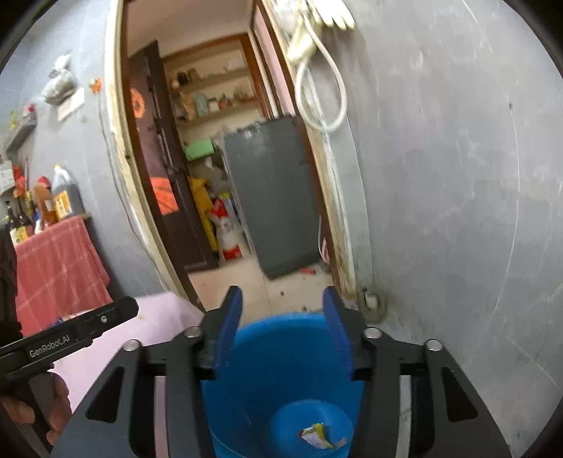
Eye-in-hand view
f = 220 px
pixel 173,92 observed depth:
1.530 metres
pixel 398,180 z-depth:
0.541 metres
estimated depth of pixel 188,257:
1.552 metres
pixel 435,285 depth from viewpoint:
0.483 metres
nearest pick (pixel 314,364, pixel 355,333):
pixel 355,333
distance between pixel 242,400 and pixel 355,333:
0.377 metres
